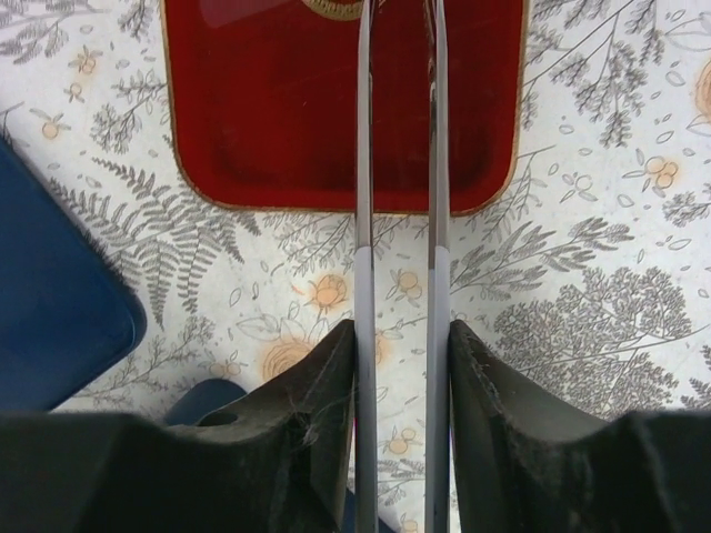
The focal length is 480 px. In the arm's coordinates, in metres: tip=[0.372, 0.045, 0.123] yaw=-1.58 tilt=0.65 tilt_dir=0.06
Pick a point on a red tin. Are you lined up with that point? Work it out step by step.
Red tin: at (334, 100)
Where the gripper would land if it went straight down: (415, 256)
Offset right in the picture ~ -0.041 m
Offset up in the picture ~ 0.082 m
Picture right, in the arm's axes = (cos(yaw), sin(yaw)) = (cos(-1.58), sin(-1.58)) = (-0.009, -1.000)
Picture up, in the arm's axes = (-sin(yaw), cos(yaw)) = (1.000, -0.009)
Move = offset right * picture right + offset up * picture up = -0.041 * (-0.009, -1.000) + 0.082 * (1.000, -0.009) = (0.082, 0.040) m
Goal = tip + move = (0.372, 0.045) + (0.082, 0.040) = (0.454, 0.085) m
Distance to move = sqrt(0.082**2 + 0.040**2) = 0.091 m
Lined up (within 0.02 m)? 0.091 >= 0.02, so no
